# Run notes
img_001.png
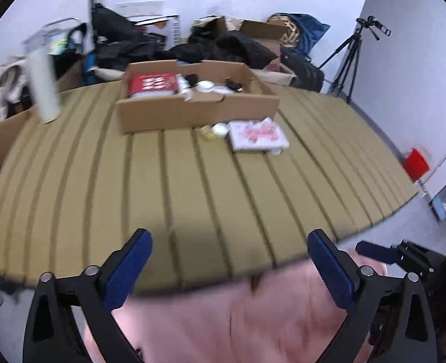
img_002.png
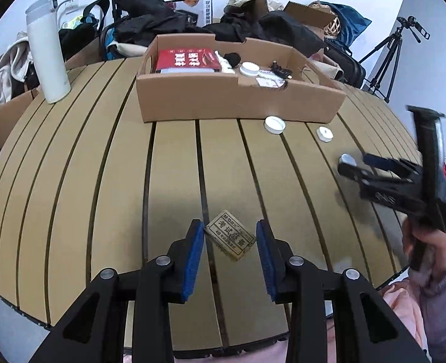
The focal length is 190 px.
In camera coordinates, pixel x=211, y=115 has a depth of 241 mm.
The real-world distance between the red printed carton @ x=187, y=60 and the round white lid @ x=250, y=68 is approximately 122 mm.
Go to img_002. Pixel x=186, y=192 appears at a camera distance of 183 mm.
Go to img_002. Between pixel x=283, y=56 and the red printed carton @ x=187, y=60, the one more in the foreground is the red printed carton @ x=187, y=60.
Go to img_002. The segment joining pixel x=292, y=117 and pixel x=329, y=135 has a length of 66 mm.
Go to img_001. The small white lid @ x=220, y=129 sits 333 mm from the camera.
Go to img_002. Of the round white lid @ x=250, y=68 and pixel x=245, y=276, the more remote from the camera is the round white lid @ x=250, y=68.
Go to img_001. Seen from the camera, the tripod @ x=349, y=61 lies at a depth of 841 mm.
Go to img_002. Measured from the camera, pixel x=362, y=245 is 174 mm away.
